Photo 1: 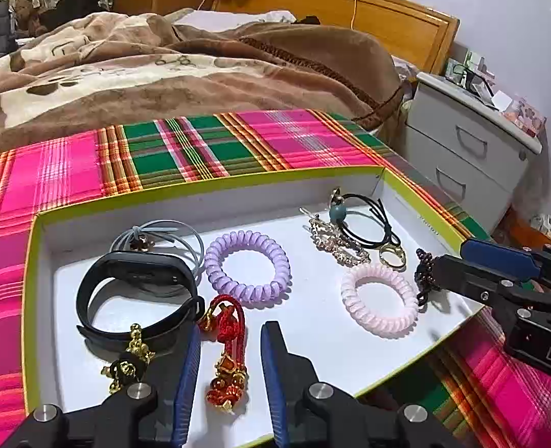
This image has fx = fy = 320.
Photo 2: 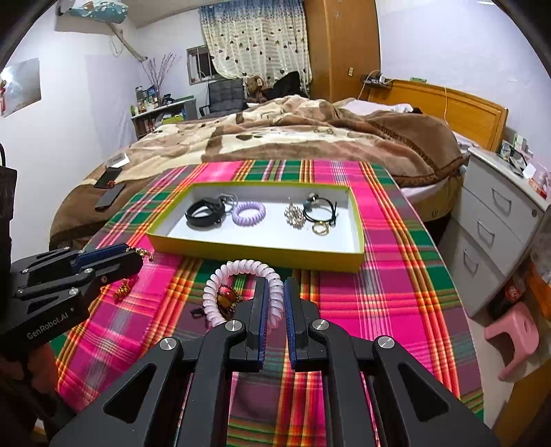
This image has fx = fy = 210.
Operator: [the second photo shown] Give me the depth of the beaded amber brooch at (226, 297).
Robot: 19.6 cm.
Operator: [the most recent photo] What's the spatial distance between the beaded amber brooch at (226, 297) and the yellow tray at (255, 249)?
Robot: 6.1 cm.
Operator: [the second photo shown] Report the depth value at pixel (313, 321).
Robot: 7.9 cm.
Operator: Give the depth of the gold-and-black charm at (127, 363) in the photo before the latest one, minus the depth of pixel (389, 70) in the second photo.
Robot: -118.9 cm.
